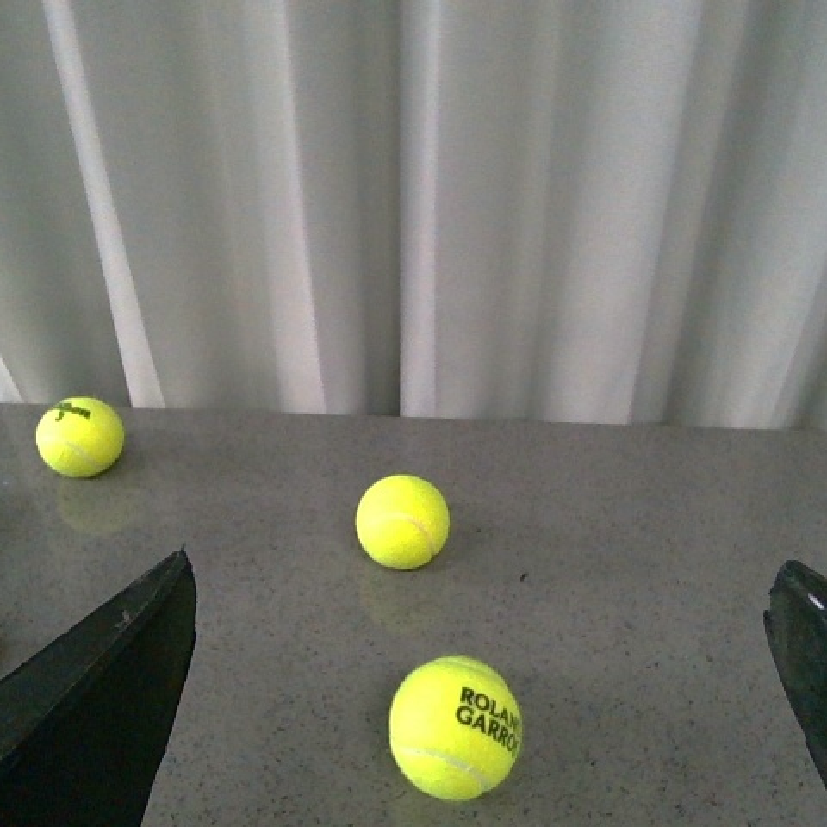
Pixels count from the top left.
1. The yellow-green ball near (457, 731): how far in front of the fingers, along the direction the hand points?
Approximately 12.8 cm.
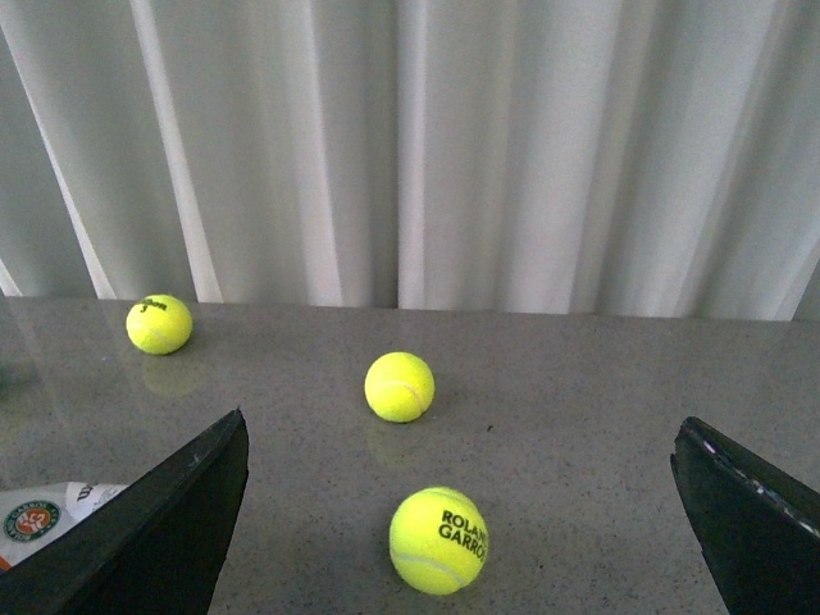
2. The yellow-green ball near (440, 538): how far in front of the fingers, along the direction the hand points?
Approximately 13.0 cm.
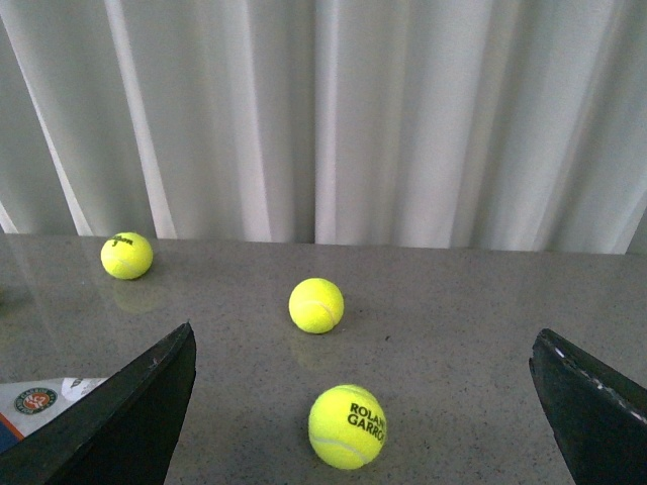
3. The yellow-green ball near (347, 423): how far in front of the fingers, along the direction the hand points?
Approximately 13.1 cm.
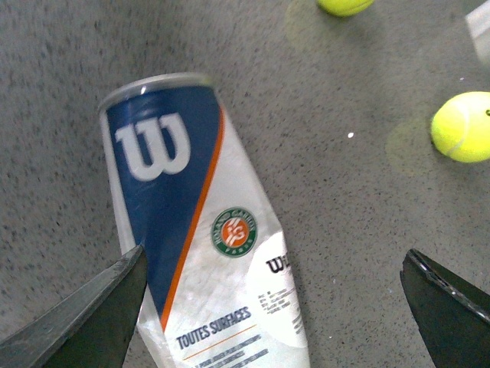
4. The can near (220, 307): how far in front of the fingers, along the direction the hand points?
Approximately 2.7 cm.
